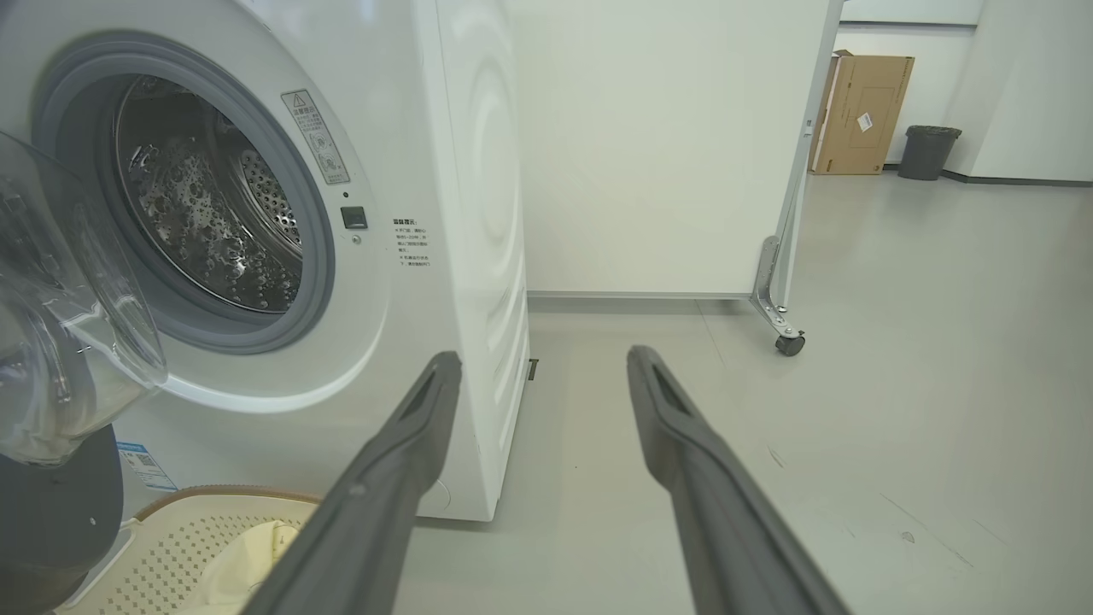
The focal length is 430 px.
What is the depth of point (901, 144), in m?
2.630
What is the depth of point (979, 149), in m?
2.382
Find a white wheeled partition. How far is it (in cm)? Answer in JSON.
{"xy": [786, 257], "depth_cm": 102.3}
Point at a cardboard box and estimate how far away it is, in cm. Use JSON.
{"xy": [858, 112], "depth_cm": 242.7}
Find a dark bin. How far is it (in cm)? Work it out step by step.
Pixel: (926, 150)
Opposite edges: (904, 147), (947, 157)
Apparent size = sqrt((947 - 904)^2 + (157 - 147)^2) = 44 px
Real size ≈ 24.4 cm
Depth = focal length * real size / apparent size = 430 * 24.4 / 44 = 238.5 cm
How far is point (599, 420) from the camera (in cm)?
77.7
